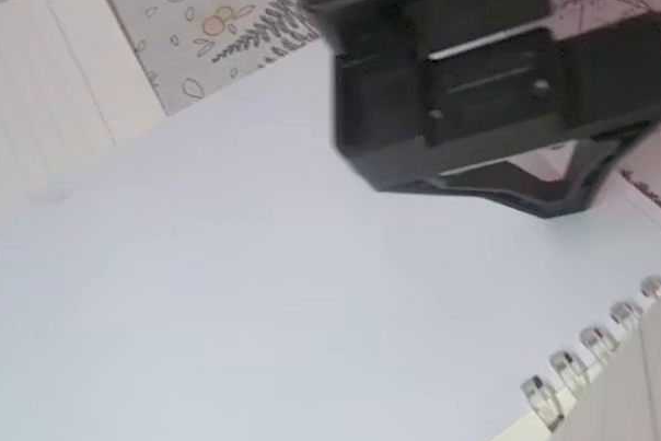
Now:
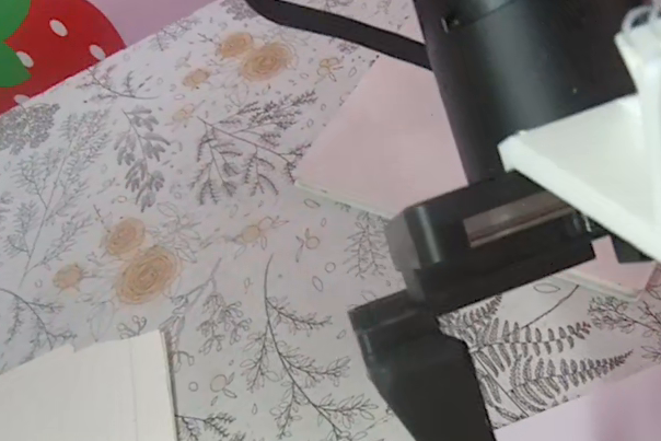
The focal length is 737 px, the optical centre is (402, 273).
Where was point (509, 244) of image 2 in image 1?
moved
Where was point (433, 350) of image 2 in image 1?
moved
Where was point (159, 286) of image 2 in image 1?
out of view
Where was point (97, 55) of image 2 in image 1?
out of view
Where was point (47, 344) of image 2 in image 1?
out of view
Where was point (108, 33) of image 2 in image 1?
out of view
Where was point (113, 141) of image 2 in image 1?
out of view
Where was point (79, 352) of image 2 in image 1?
out of view
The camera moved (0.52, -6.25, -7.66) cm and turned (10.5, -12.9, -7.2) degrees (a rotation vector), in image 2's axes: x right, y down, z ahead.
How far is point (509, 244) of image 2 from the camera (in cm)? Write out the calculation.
Same point in image 1: it moved, so can't triangulate
Depth by eye ≈ 18.4 cm
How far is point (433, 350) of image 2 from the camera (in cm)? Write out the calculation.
Same point in image 1: it moved, so can't triangulate
Depth by eye ≈ 19.1 cm
